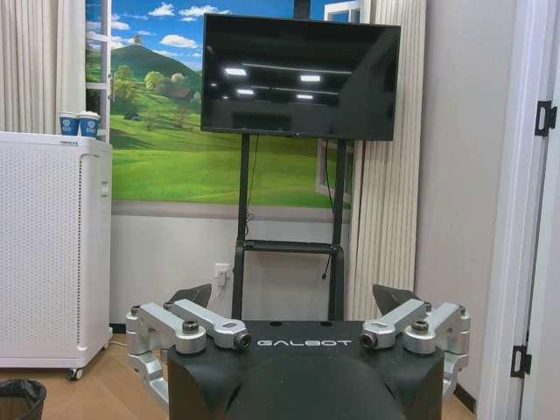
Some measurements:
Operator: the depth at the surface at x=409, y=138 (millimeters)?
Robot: Approximately 1854 millimeters.
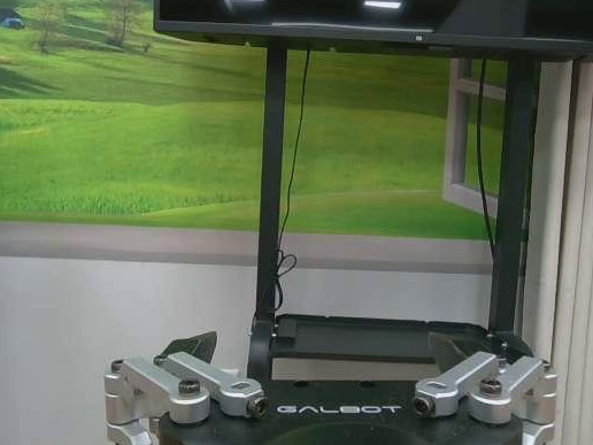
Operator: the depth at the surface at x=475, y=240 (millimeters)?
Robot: Approximately 1097 millimeters.
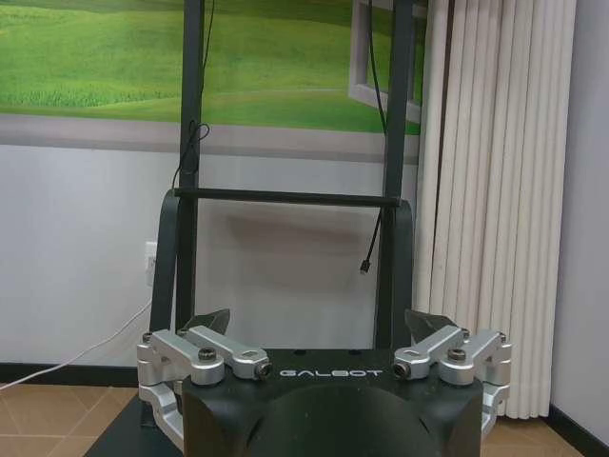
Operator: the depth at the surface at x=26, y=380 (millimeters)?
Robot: Approximately 1073 millimeters.
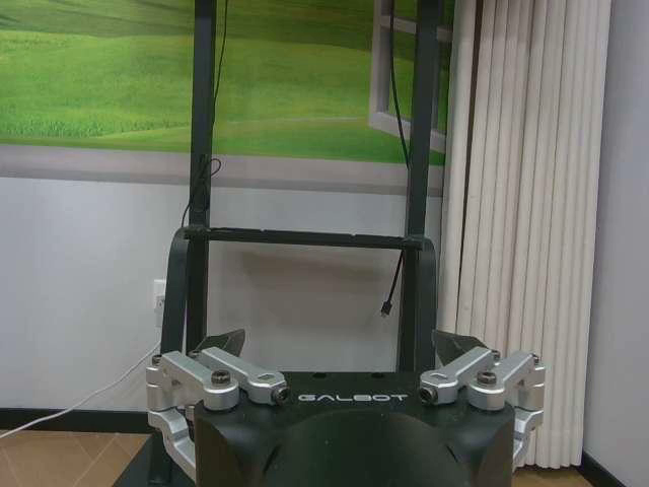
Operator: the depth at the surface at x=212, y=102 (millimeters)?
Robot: Approximately 934 millimeters.
